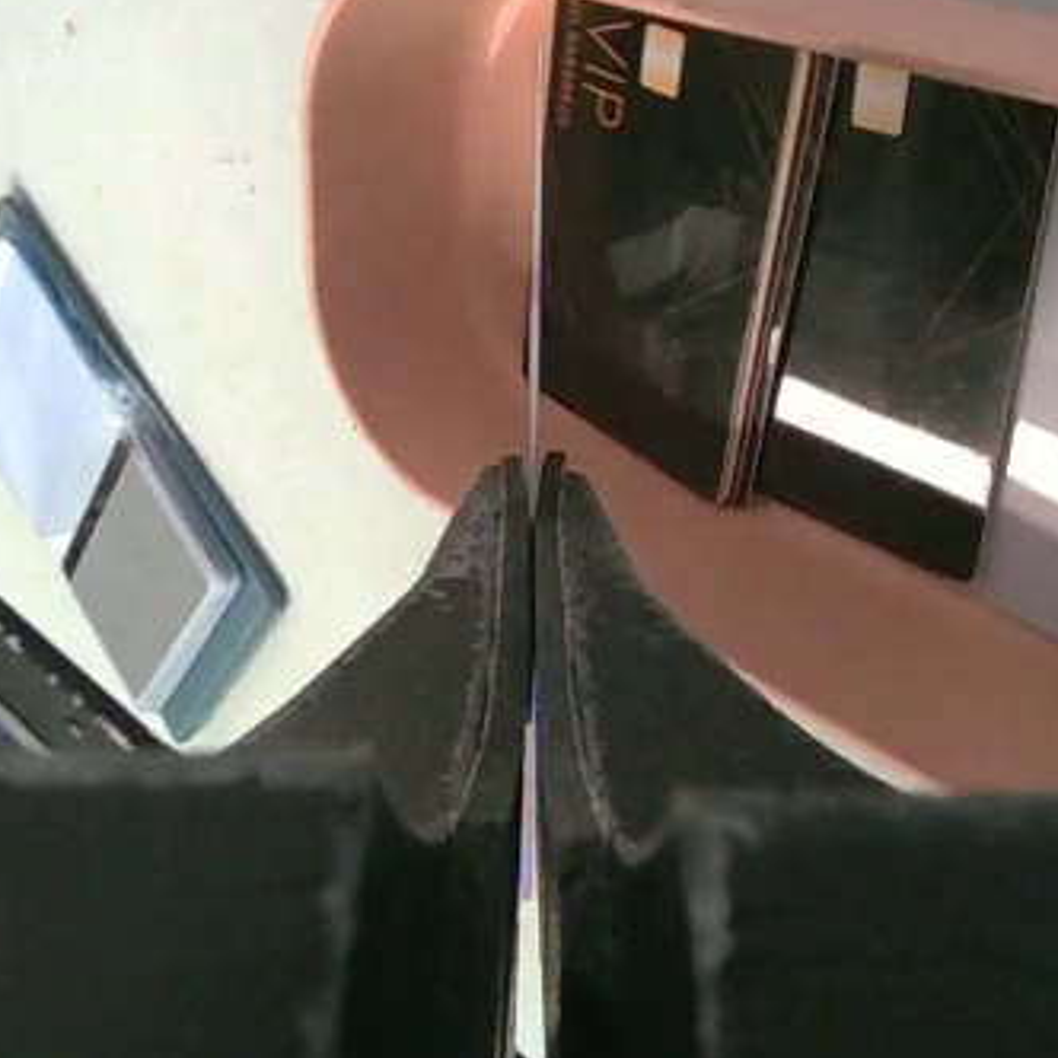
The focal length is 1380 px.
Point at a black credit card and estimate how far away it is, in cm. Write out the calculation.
Pixel: (935, 176)
Opposite edges: (795, 297), (1020, 341)
Apparent span = sqrt((1020 - 795)**2 + (341 - 297)**2) = 229 px
Physical span ~ 3.7 cm
Depth = focal length * physical span / apparent span = 1380 * 3.7 / 229 = 22.3 cm
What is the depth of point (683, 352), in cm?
24.6
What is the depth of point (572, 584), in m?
0.106
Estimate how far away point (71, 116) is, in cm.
39.2
